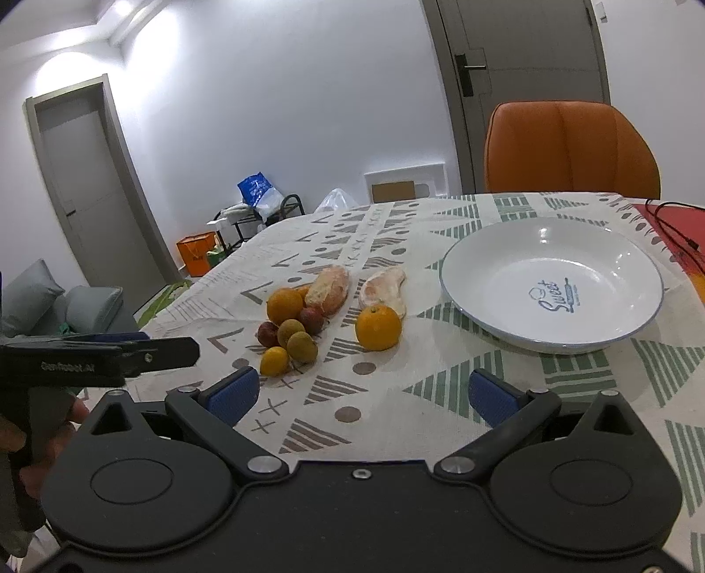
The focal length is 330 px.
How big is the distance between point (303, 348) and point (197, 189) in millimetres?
2443

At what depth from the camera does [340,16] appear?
4.233ft

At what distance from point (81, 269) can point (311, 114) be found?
2001 mm

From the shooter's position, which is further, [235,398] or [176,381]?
[176,381]

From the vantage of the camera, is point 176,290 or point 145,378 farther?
point 176,290

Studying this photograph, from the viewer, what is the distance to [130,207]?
2186 millimetres

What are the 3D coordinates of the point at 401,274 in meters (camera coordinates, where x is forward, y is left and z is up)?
(0.351, -0.042, 0.018)

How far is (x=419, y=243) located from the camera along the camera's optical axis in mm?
401

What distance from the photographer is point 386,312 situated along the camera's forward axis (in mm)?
264

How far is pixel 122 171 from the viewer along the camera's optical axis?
79.44 inches

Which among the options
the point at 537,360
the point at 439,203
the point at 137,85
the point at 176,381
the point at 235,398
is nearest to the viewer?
the point at 235,398

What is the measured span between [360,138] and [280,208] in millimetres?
620

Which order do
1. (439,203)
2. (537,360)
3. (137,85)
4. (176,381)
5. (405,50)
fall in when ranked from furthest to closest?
(137,85), (405,50), (439,203), (176,381), (537,360)

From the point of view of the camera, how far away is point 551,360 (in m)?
0.21

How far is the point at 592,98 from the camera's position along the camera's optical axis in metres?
1.12

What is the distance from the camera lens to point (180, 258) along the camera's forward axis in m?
2.59

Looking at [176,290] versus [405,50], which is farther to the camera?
[176,290]

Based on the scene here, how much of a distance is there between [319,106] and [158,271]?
198.2cm

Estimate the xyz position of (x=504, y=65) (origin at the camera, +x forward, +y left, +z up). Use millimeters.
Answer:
(1214, -695, 1100)

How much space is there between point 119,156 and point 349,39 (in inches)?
78.13

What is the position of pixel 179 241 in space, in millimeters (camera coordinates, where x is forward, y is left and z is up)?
(2424, 1522, 412)

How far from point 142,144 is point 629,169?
3059 millimetres

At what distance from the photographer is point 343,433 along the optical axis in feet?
0.67
